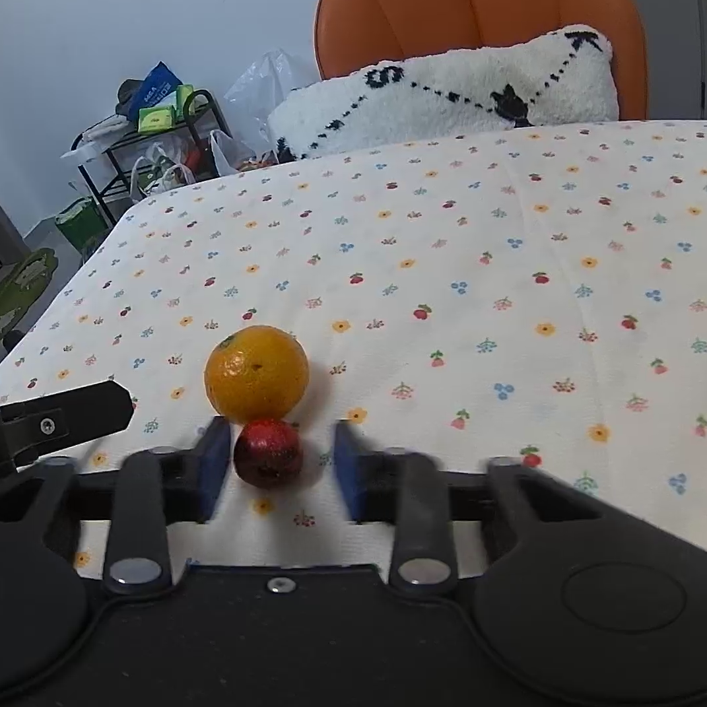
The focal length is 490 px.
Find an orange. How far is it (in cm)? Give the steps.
Location: (258, 369)
Edges: (204, 380), (308, 367)
Apparent span = sqrt((308 - 204)**2 + (380 - 367)**2) = 105 px
True span ~ 3.9 cm
Distance from the camera = focal length * true span / apparent span = 490 * 3.9 / 105 = 18.2 cm
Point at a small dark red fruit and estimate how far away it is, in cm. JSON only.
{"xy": [269, 458], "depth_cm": 15.7}
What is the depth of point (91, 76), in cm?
184.7
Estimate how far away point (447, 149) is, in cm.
30.6
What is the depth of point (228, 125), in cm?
185.9
